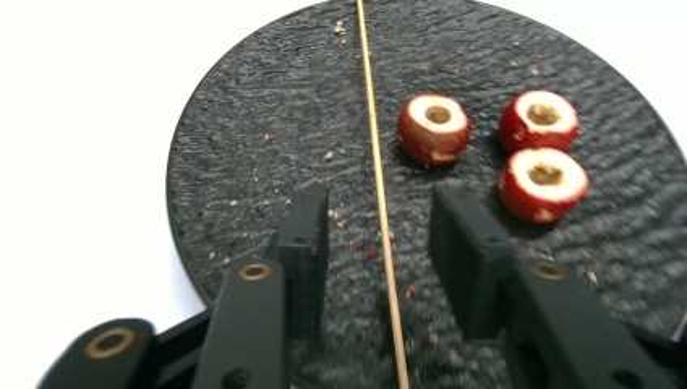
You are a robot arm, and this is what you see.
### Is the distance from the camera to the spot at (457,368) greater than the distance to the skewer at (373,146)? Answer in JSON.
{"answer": false}

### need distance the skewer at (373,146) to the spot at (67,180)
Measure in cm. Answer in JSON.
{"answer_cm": 14.1}

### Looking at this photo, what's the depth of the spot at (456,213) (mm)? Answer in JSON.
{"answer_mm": 84}

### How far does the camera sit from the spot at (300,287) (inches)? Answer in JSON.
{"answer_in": 2.9}

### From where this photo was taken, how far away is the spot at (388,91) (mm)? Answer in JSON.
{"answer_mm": 175}

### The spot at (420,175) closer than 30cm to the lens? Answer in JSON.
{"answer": true}

